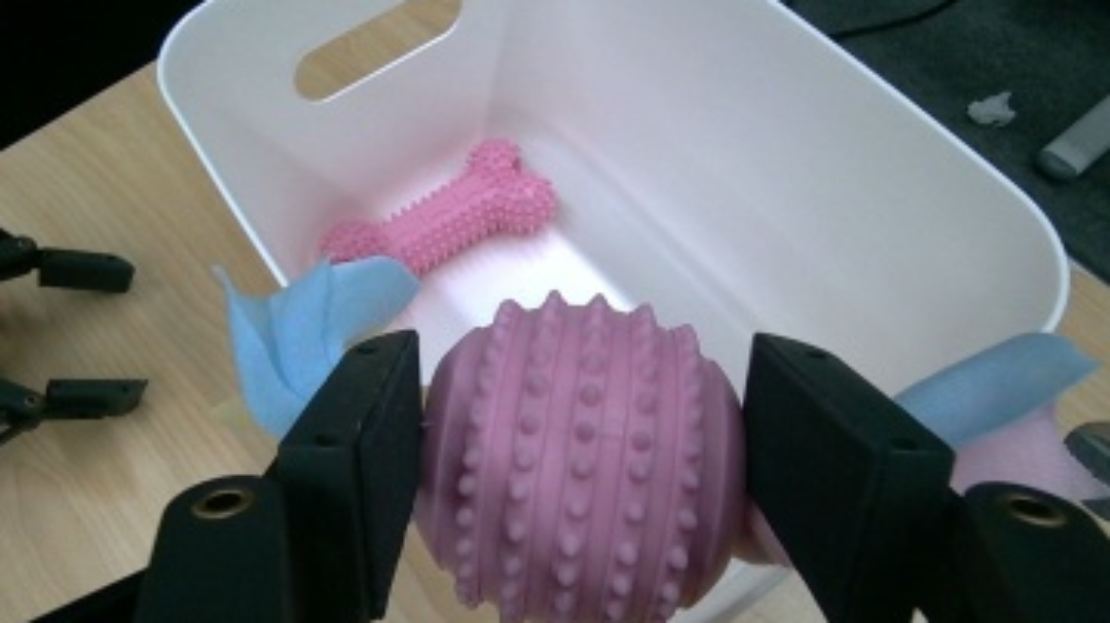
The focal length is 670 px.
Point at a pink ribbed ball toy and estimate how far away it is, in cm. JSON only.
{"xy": [578, 516], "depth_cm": 9.0}
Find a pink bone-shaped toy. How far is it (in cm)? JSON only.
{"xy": [494, 198], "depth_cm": 33.7}
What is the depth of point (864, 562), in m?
0.07
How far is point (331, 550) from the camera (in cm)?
7.4
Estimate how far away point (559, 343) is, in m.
0.10
